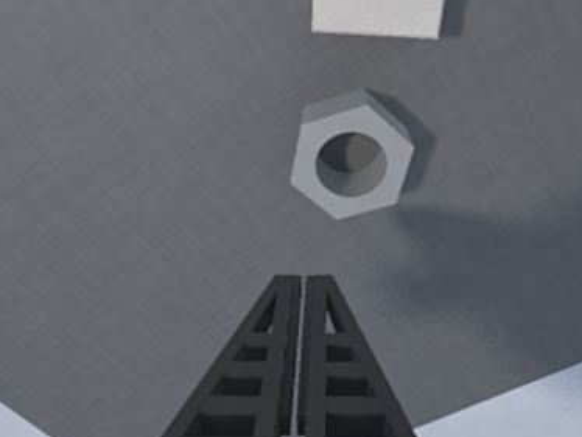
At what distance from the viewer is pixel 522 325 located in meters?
0.182

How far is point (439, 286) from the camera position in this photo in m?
0.175

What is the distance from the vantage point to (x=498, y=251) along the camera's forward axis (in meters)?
0.165

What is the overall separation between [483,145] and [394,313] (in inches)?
2.92

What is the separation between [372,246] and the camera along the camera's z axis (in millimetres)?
167

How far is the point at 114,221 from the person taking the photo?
0.169m

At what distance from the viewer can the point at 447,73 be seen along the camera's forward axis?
13.4 cm

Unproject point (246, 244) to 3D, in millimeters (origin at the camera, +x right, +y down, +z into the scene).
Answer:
(-15, 9, 171)

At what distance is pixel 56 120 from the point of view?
151 mm

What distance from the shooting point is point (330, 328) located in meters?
0.189

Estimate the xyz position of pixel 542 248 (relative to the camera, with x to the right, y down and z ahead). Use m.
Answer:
(0.091, 0.011, 0.163)
